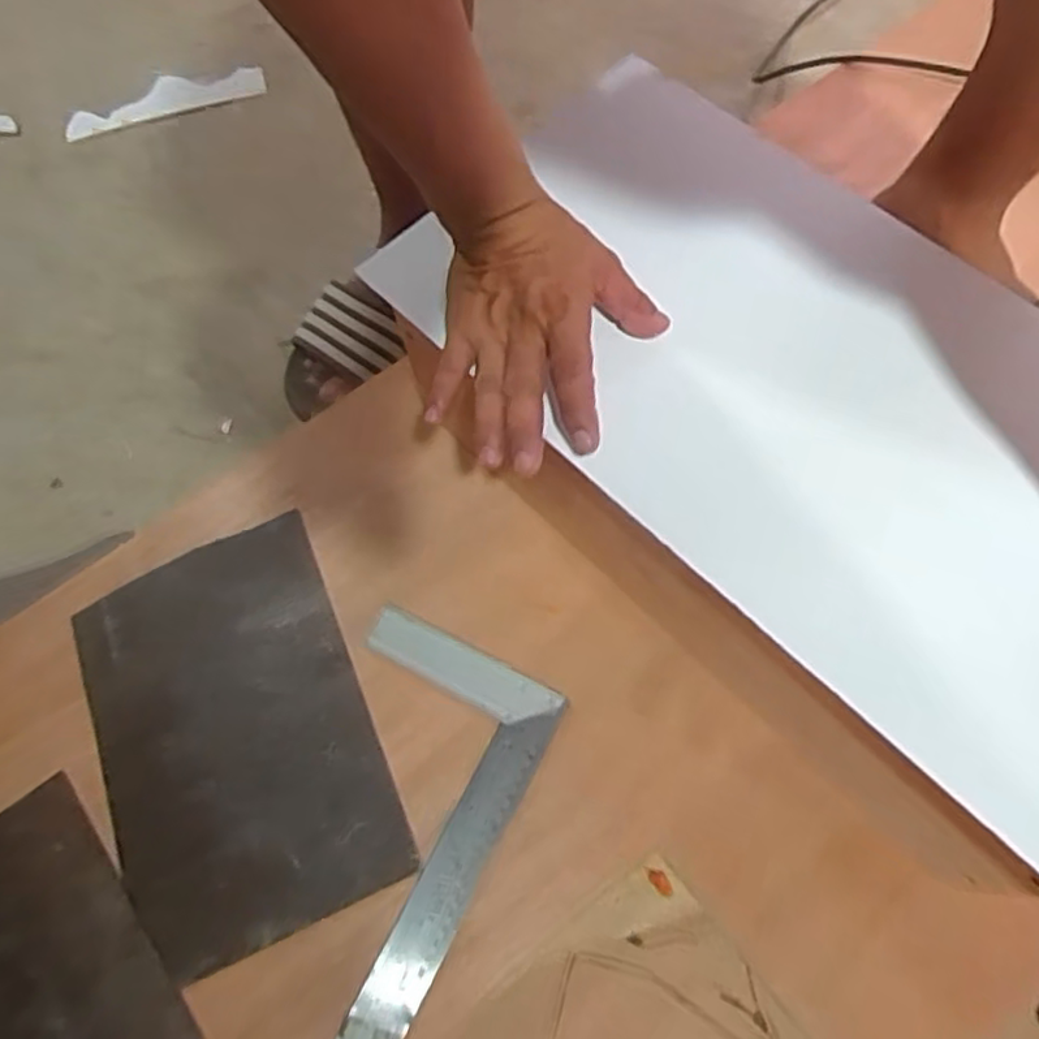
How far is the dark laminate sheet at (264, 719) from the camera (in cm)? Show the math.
Edges: (165, 565), (293, 934)
Physical span: about 29.0 cm
Span in pixels = sqrt((293 - 165)^2 + (934 - 565)^2) = 391 px
Focal length: about 800 px
Depth = focal length * physical span / span in pixels = 800 * 29.0 / 391 = 59.3 cm
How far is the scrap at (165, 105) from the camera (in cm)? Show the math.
Edges: (66, 124), (263, 75)
Physical span: about 24.9 cm
Span in pixels = sqrt((263 - 66)^2 + (124 - 75)^2) = 203 px
Depth = focal length * physical span / span in pixels = 800 * 24.9 / 203 = 98.1 cm
